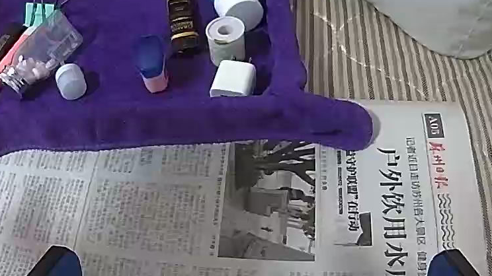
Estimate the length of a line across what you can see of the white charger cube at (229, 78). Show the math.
Real size ~ 2.9 cm
Edge pixels: (213, 78), (255, 78)
Apparent size = 255 - 213 = 42 px
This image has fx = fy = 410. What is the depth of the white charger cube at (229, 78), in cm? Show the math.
Depth = focal length * real size / apparent size = 410 * 2.9 / 42 = 28.3 cm
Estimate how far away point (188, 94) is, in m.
0.306
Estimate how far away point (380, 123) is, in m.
0.284
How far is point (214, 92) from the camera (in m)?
0.279
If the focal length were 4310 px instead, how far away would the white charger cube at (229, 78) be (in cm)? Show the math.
Depth = focal length * real size / apparent size = 4310 * 2.9 / 42 = 297.6 cm
